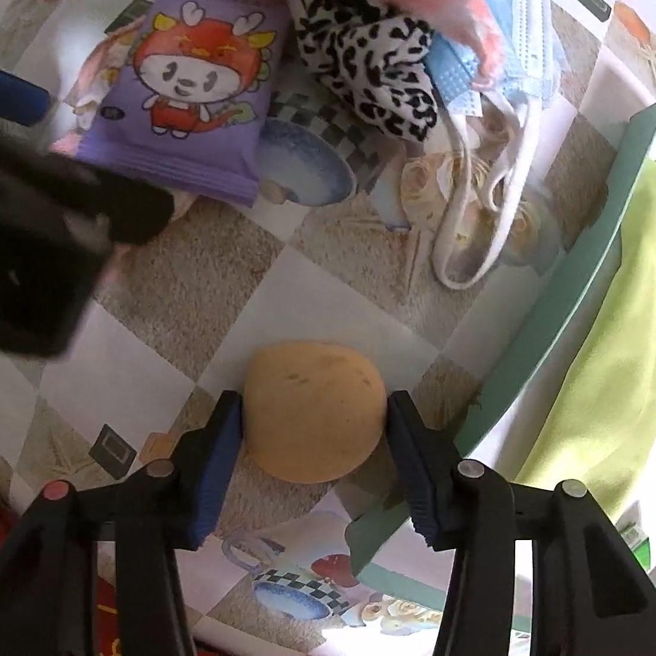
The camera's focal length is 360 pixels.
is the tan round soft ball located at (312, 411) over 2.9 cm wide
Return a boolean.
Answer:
true
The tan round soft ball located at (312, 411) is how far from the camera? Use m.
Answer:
0.108 m
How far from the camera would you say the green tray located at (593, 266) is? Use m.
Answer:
0.092 m
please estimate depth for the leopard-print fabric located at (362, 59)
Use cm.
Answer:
7.6 cm
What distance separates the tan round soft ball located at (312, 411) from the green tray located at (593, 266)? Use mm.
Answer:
103 mm
